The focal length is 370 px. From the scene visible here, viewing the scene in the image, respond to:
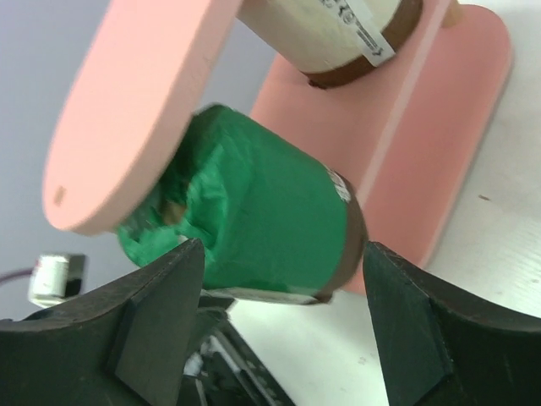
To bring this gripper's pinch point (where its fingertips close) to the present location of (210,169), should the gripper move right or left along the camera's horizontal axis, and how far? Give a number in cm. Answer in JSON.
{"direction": "left", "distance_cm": 3.5}

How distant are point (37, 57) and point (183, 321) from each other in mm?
509

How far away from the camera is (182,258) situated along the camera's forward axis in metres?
0.121

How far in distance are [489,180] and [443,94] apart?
0.120 m

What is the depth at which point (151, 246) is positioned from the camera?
201 mm

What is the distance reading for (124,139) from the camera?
0.195m

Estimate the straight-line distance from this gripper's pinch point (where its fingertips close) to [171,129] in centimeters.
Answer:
8.3

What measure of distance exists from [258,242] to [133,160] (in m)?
0.077

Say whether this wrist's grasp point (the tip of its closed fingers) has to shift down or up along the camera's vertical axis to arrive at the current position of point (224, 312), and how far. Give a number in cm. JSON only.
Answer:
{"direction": "down", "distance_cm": 7.8}

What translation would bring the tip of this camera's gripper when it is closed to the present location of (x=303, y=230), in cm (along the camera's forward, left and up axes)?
(7.5, -1.5, 0.1)

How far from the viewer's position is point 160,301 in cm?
9.9

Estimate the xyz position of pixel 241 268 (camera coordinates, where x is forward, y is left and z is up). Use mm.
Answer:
(203, 16, -36)

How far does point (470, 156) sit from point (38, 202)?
58.7cm

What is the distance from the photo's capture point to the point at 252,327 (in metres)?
0.582

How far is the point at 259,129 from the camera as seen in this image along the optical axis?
0.222 metres

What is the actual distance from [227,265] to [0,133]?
463 mm

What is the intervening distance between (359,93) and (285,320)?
0.356m

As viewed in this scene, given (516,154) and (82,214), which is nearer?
(82,214)

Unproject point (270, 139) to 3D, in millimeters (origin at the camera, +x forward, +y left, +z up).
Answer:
(222, -1, 38)

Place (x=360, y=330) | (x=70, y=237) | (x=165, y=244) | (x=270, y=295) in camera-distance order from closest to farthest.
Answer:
(x=165, y=244), (x=270, y=295), (x=360, y=330), (x=70, y=237)

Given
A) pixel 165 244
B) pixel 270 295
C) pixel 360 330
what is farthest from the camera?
pixel 360 330

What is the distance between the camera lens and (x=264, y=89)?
0.406 m

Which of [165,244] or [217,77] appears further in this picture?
[217,77]

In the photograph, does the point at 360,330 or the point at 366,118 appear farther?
the point at 360,330

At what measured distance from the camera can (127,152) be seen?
187 mm

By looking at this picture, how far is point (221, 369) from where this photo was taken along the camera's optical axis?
0.578 meters

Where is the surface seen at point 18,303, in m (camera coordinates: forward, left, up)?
(0.591, 0.395, -0.157)
